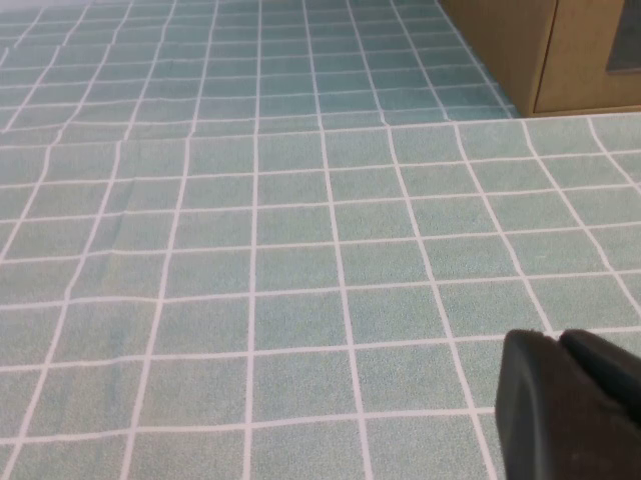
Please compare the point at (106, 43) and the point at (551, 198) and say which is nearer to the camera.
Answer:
point at (551, 198)
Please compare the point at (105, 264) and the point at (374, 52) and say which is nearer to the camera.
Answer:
point at (105, 264)
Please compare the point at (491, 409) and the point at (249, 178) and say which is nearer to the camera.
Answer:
point at (491, 409)
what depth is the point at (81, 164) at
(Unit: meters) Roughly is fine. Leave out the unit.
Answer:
0.40
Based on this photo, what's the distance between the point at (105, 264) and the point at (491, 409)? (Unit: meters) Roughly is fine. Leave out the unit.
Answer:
0.21
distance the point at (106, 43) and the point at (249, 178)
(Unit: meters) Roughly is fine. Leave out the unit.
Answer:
0.27
